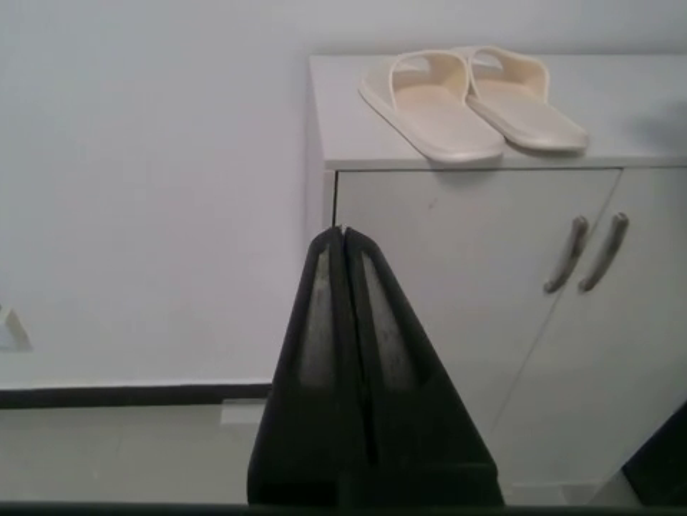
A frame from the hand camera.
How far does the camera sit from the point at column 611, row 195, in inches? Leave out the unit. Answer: 15.4
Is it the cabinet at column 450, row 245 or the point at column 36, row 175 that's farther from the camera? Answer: point at column 36, row 175
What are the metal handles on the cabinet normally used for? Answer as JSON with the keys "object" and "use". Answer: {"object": "cabinet handles", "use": "pulling the doors open and closed"}
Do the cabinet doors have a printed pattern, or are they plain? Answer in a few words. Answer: Plain, with no printed pattern
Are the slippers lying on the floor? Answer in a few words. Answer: No, they're on the cabinet top
